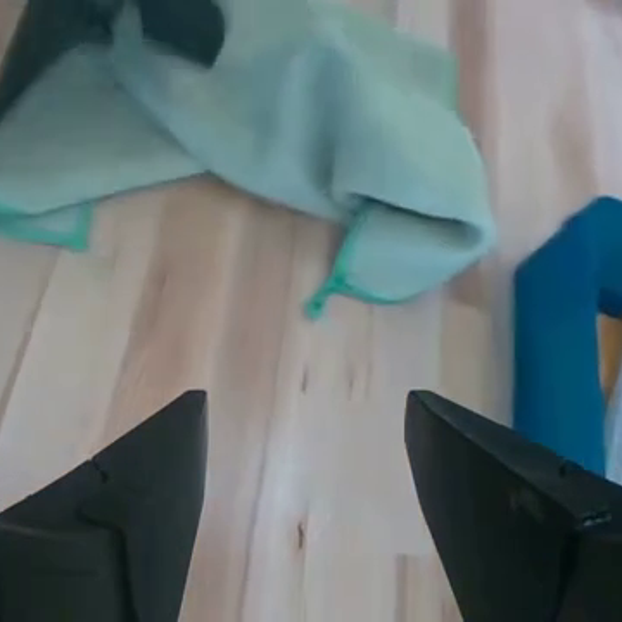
Give me the fingertip distance to the green towel located at (287, 104).
a) 43.7 cm
b) 23.9 cm
c) 79.9 cm
b

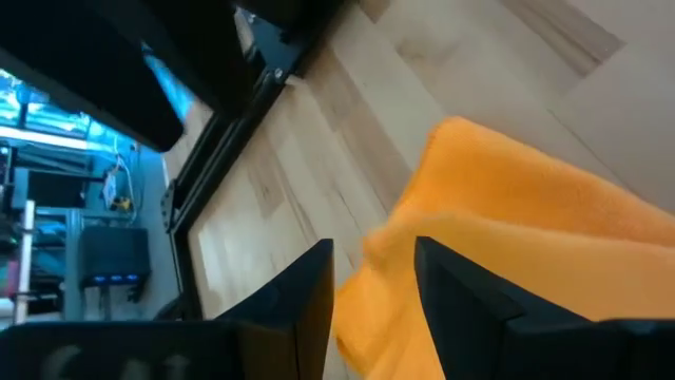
Give me the fingertip distance to the orange towel located at (389, 245).
a) 5.8 cm
b) 8.7 cm
c) 13.1 cm
d) 3.9 cm
c

